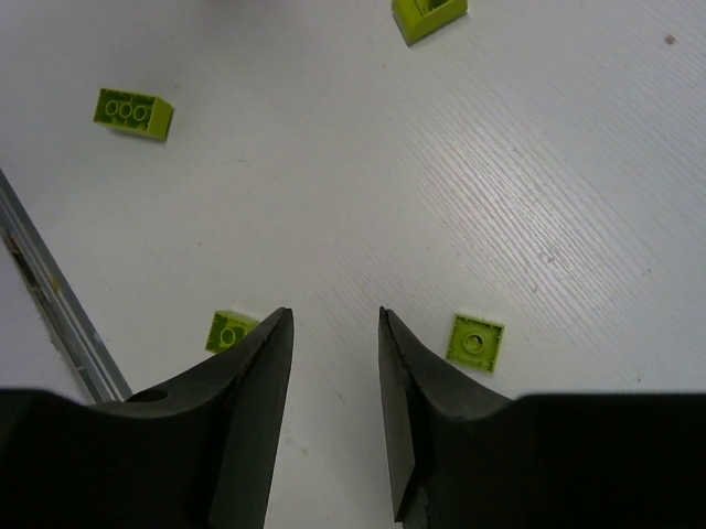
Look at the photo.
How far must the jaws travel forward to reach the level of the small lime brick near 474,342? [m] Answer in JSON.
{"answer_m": 0.064}

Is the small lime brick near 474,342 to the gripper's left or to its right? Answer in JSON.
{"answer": "right"}

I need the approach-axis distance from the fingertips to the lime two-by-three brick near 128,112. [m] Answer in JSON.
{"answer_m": 0.266}

